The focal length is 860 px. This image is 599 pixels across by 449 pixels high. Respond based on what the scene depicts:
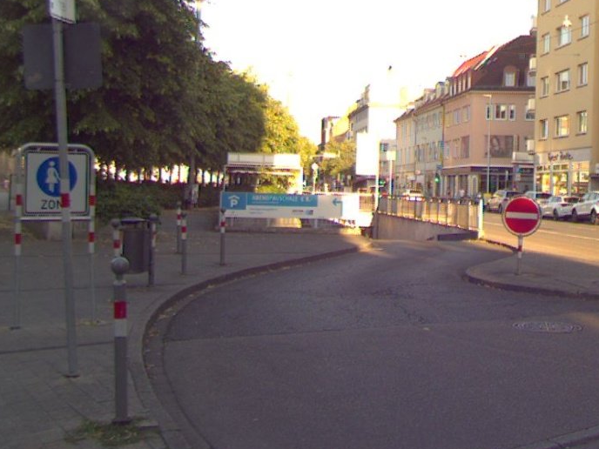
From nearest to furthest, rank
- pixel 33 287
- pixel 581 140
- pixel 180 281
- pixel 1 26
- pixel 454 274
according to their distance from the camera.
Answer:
pixel 33 287 → pixel 180 281 → pixel 454 274 → pixel 1 26 → pixel 581 140

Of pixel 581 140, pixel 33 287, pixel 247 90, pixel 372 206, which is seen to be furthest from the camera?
pixel 581 140

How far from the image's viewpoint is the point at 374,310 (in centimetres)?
1024

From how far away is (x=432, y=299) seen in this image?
11.0 m

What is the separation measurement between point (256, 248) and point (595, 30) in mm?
43298

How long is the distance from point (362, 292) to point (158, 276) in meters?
3.05

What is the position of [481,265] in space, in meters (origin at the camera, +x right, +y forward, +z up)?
(3.07, 14.27, -0.67)

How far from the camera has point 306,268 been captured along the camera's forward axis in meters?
14.8

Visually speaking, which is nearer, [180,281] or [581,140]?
[180,281]

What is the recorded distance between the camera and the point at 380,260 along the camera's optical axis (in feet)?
52.9

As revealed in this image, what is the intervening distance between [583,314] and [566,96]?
51057 mm

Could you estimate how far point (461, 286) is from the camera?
40.0 ft

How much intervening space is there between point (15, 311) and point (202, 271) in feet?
14.8

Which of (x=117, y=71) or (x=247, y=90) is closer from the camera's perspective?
(x=117, y=71)

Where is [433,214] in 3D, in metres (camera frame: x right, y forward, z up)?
(4.88, 30.90, 0.34)

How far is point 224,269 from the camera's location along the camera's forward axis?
46.6 feet

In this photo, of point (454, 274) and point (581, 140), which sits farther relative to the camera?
point (581, 140)

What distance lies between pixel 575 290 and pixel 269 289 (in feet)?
14.0

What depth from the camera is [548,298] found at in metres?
11.3

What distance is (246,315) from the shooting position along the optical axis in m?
9.81

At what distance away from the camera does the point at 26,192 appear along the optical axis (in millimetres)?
8681

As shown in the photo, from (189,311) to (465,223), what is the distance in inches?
687

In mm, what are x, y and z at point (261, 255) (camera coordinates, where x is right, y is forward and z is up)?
(-661, 16136, -540)
